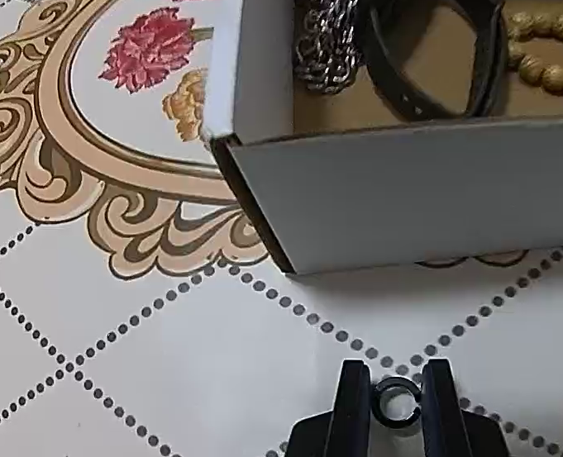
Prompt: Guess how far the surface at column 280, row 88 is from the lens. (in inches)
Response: 5.8 inches.

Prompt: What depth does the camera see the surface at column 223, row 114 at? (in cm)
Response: 8.9 centimetres.

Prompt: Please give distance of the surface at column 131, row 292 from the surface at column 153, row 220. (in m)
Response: 0.025 metres.

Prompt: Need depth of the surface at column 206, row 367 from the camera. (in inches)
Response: 5.7 inches.

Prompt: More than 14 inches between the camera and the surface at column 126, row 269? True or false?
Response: False.

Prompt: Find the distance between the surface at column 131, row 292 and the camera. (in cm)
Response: 16.0 centimetres.

